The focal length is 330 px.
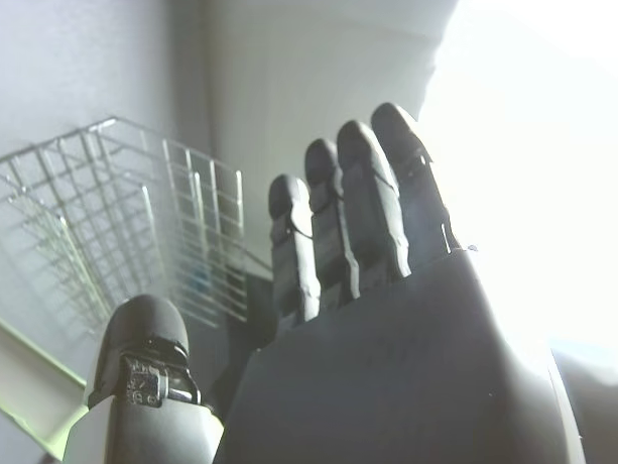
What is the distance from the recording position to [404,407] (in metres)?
0.06

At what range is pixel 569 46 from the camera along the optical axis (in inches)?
11.85

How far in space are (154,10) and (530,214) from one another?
1.590 feet

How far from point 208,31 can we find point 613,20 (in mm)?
404

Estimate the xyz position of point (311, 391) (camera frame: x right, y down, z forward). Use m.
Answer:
(0.000, 0.038, 0.076)

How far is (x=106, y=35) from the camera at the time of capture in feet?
0.94

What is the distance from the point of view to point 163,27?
1.081ft

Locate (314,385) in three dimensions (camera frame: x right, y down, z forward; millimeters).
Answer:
(1, 36, 76)

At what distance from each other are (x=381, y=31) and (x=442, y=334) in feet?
1.19

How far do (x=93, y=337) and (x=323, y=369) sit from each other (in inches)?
17.48

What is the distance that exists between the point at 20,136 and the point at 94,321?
0.751ft

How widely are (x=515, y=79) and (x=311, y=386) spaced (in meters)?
0.39

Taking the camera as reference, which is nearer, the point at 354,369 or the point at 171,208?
the point at 354,369

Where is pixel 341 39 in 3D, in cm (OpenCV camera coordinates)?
(3.5, -20.5, 35.5)

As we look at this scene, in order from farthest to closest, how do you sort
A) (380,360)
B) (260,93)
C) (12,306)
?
(260,93), (12,306), (380,360)

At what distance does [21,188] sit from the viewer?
0.909ft

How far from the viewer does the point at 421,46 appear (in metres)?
0.34

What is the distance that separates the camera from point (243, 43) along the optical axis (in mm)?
385

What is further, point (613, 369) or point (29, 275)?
point (613, 369)

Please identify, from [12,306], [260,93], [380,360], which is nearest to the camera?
[380,360]

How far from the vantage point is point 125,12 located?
291mm

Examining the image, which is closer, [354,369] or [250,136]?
[354,369]

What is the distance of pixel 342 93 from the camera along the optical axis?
0.39 m
